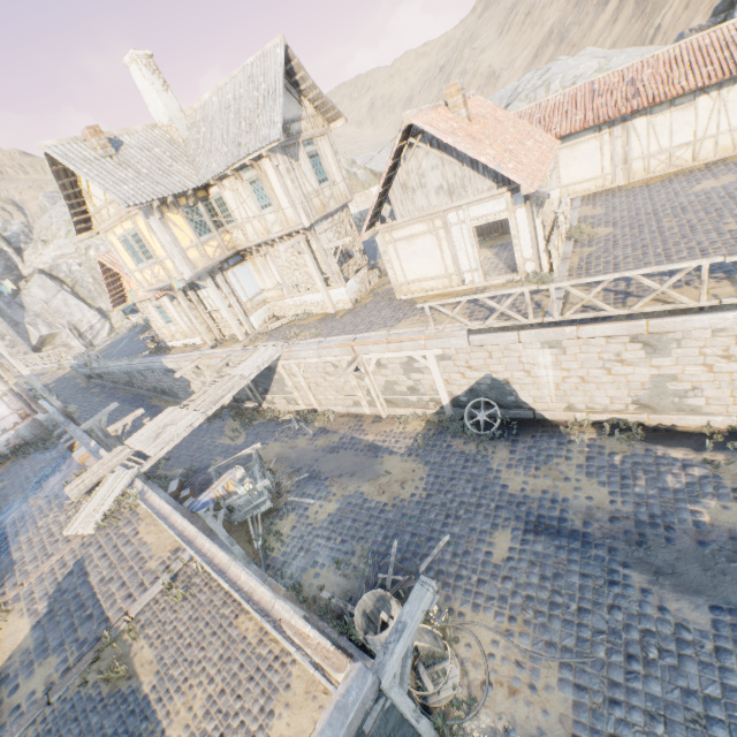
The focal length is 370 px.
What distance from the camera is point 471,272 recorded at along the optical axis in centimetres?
1359

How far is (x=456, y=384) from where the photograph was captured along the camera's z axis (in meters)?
12.5

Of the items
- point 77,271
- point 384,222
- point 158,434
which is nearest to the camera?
point 158,434

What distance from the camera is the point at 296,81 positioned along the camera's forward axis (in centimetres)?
1472

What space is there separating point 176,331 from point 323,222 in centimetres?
1221

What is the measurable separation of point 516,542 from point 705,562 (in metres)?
3.45

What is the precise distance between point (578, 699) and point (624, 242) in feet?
41.5

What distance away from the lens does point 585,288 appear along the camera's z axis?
10.8 meters

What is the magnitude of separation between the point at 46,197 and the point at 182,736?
70.7 meters

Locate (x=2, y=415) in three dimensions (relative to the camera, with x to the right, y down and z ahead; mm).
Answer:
(-17177, 2191, 17312)

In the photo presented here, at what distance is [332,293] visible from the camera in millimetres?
17141

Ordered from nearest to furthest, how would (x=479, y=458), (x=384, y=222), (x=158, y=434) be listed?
(x=479, y=458), (x=158, y=434), (x=384, y=222)

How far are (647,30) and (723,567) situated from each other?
55842 millimetres

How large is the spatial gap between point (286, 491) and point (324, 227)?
36.3ft

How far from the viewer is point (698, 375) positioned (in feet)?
29.2

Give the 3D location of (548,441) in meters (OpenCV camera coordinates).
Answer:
(5.32, 2.16, 10.88)

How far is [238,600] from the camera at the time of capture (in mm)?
6449

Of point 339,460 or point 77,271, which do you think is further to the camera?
point 77,271

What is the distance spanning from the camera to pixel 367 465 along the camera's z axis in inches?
506

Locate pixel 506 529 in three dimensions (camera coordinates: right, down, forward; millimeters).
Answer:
(3422, 3995, 9164)

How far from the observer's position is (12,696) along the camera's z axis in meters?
6.50

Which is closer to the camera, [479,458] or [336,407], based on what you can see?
[479,458]

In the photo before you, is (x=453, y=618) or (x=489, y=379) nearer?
(x=453, y=618)
